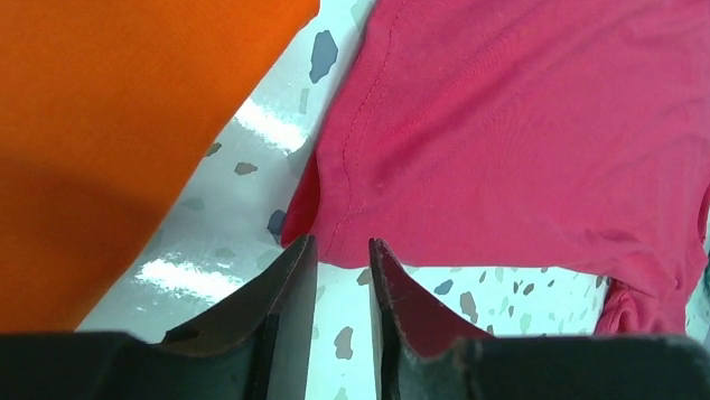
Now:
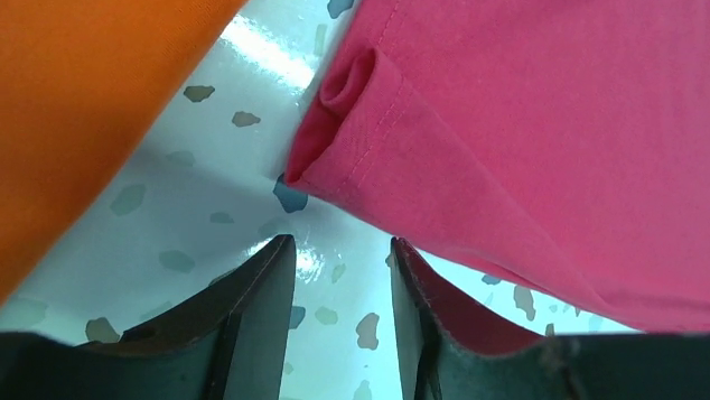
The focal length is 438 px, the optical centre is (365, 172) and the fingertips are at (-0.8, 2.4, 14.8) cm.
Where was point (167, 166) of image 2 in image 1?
[181, 212]
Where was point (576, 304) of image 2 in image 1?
[509, 306]
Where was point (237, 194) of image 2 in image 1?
[238, 231]
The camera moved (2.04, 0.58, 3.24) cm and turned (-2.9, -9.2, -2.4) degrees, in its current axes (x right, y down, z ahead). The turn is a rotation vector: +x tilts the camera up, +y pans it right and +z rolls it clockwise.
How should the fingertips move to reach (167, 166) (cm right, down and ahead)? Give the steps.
Match in image 1: (181, 212)
Lens distortion: small
Corrected for the turn = (181, 212) rotated by (2.9, 9.2, 2.4) degrees = (259, 182)
Disparity in x = 259 - 167 = 92 px
Pixels from centre = 259 - 365 = -106 px
Depth = (focal length * move right - pixels from centre * move ahead) / disparity = (438 * 2.04 - (-106) * 3.24) / 92 = (893.52 - (-343.44)) / 92 = 1236.96 / 92 = 13.4 cm
Right of the camera = (x - centre x) * depth / focal length = (167 - 365) * 13.4 / 438 = -6.1 cm
Down from the camera = (y - centre y) * depth / focal length = (166 - 172) * 13.4 / 438 = -0.2 cm
Offset = (right, down, depth) - fingertips = (-6.1, -0.2, 13.4) - (-0.8, 2.4, 14.8) = (-5.3, -2.6, -1.4) cm
Between the fingers? no
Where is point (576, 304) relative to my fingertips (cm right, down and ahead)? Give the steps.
Match in image 1: (509, 306)
Lens distortion: small
Corrected for the turn = (509, 306) rotated by (2.9, 9.2, 2.4) degrees = (583, 298)
Disparity in x = 583 - 576 = 7 px, too small to triangulate
Depth by eye ~ 25.0 cm
Right of the camera = (x - centre x) * depth / focal length = (576 - 365) * 25.0 / 438 = 12.0 cm
Down from the camera = (y - centre y) * depth / focal length = (304 - 172) * 25.0 / 438 = 7.5 cm
Offset = (right, down, depth) - fingertips = (12.0, 7.5, 25.0) - (-0.8, 2.4, 14.8) = (12.8, 5.1, 10.2) cm
Between the fingers? no
